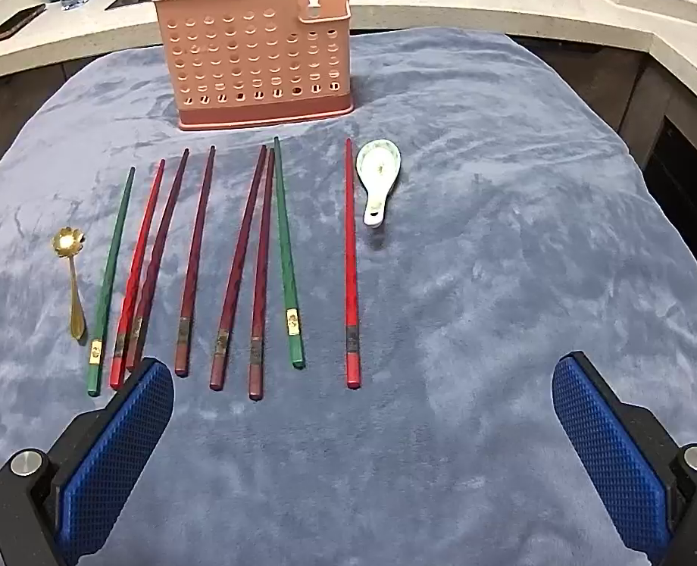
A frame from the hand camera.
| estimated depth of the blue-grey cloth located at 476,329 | 29 cm. |
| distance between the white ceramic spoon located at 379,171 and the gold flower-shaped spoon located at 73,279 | 26 cm. |
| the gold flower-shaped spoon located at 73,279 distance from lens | 32 cm. |
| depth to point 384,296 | 31 cm. |
